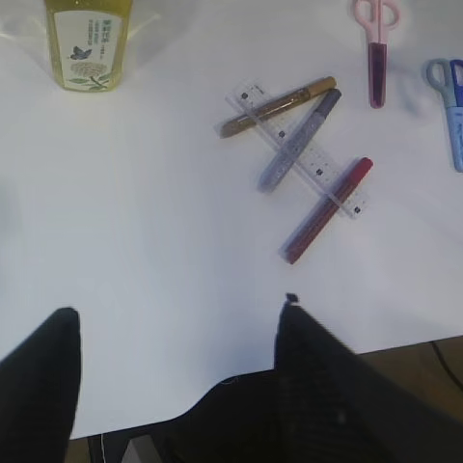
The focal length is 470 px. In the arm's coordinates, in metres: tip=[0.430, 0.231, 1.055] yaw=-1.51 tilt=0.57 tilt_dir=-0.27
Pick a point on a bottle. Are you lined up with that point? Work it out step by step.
Bottle: at (87, 29)
Spot straight below the gripper: (106, 308)
Error right in the picture ≈ -0.025 m
Error up in the picture ≈ 0.187 m
Picture right, in the arm's axes = (cos(yaw), sin(yaw)) = (cos(-1.51), sin(-1.51)) = (0.061, -0.998)
Picture up, in the arm's axes = (-sin(yaw), cos(yaw)) = (0.998, 0.061)
Move = error right × picture right + error up × picture up = -0.025 × (0.061, -0.998) + 0.187 × (0.998, 0.061) = (0.185, 0.036) m
New position = tip + move = (0.430, 0.231) + (0.185, 0.036) = (0.615, 0.267) m
Length of the move = √(0.185² + 0.036²) = 0.188 m
Lined up (within 0.02 m)? 0.188 ≥ 0.02, so no
